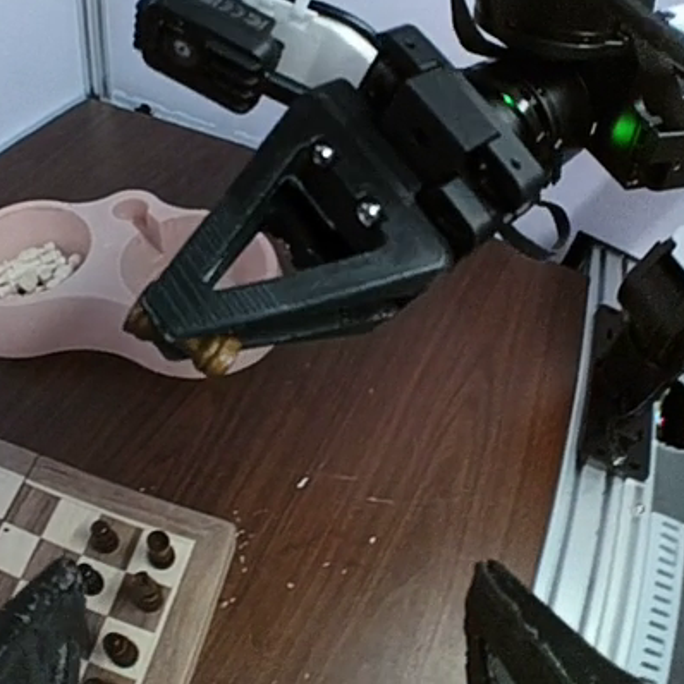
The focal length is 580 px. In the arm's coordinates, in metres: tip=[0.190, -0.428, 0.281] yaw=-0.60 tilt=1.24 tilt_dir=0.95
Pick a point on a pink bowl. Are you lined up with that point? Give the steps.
Pink bowl: pixel (128, 234)
Spot straight below the gripper: below the image
Offset right in the image ≈ -0.120 m
Offset up in the image ≈ 0.361 m
Image right, in the arm's axes = (cos(yaw), sin(yaw)) = (cos(-0.60), sin(-0.60)) = (0.825, -0.565)
Image up, in the arm's axes = (-sin(yaw), cos(yaw)) = (0.565, 0.825)
Move = offset right * image right + offset up * image up = -0.120 * (0.825, -0.565) + 0.361 * (0.565, 0.825) = (0.105, 0.366) m
New position = tip + move = (0.190, -0.428) + (0.105, 0.366) = (0.295, -0.062) m
Distance to move = sqrt(0.105^2 + 0.366^2) = 0.381 m
Lined up (within 0.02 m)? 0.381 >= 0.02, so no
